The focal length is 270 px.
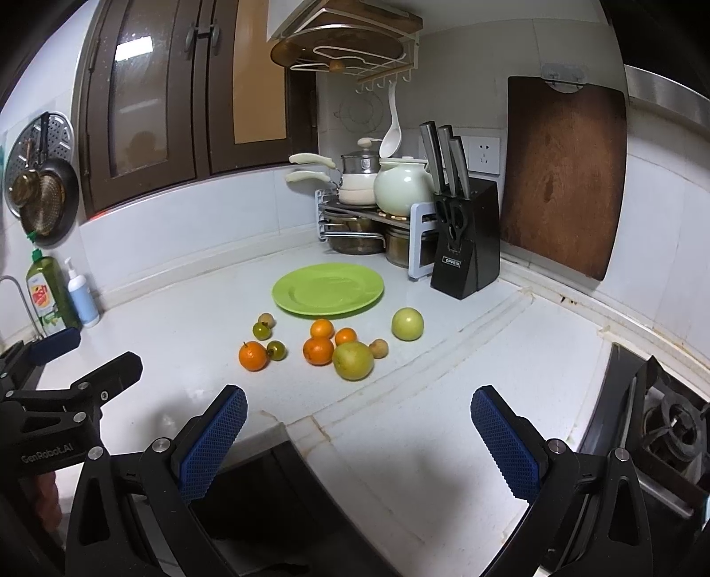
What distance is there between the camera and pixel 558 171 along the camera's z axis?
37.8cm

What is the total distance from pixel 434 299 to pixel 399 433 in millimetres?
311

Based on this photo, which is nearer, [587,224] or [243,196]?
[587,224]

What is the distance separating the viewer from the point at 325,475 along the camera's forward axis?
8.94 inches

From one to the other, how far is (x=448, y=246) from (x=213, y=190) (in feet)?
1.994

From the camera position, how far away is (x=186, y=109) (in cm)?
50.1

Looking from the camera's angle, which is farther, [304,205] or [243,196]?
[304,205]

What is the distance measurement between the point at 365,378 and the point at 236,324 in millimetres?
262

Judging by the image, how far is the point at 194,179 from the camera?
24.23 inches

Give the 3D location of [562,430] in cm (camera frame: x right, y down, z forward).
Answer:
(24.7, 15.2, 23.8)

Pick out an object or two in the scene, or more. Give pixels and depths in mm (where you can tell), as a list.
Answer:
- yellow-green pear [353,361]: 323 mm
- empty green plate [327,290]: 555 mm
- green apple [407,324]: 393 mm
- gas stove [666,426]

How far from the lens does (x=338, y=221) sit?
0.698 metres

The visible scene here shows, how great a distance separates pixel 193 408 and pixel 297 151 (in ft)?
2.581

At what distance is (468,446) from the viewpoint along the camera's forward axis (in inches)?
9.70

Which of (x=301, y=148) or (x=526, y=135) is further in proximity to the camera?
(x=301, y=148)

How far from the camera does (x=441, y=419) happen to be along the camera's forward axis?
0.925ft

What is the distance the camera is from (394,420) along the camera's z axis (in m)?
0.286

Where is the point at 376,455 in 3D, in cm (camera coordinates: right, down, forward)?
(1.8, 15.2, 24.7)
